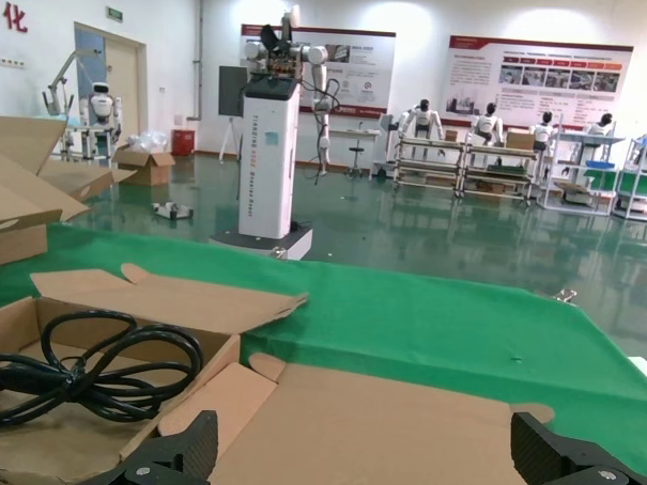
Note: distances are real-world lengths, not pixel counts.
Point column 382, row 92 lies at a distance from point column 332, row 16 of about 4ft.
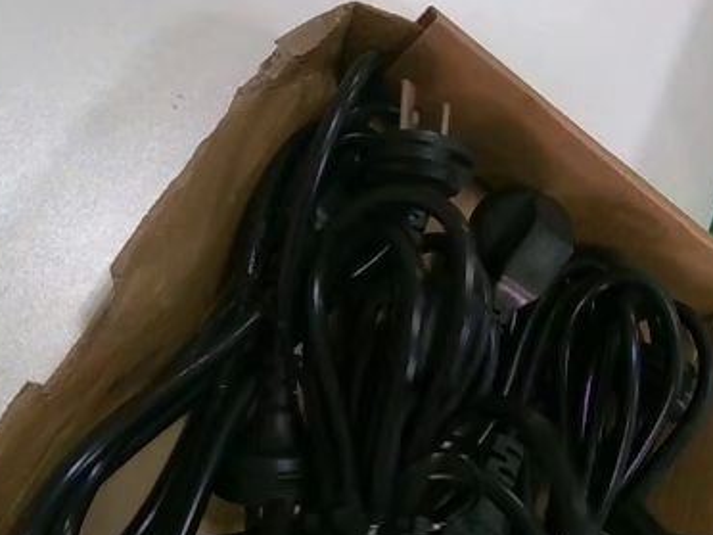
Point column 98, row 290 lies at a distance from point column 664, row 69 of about 1ft.
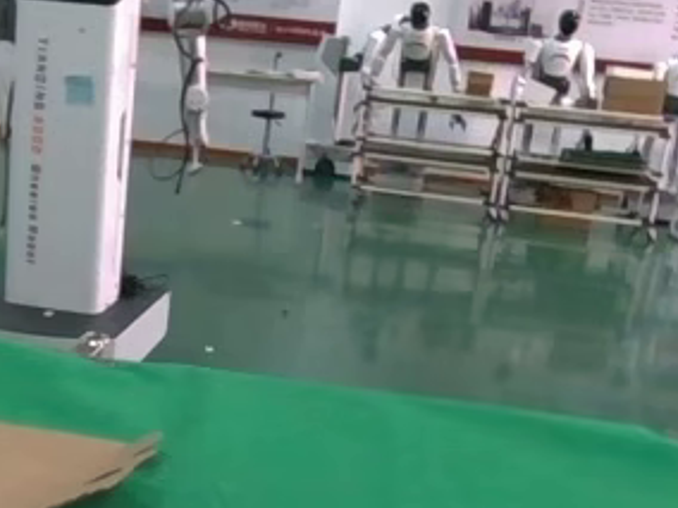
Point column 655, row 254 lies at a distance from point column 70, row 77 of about 14ft.
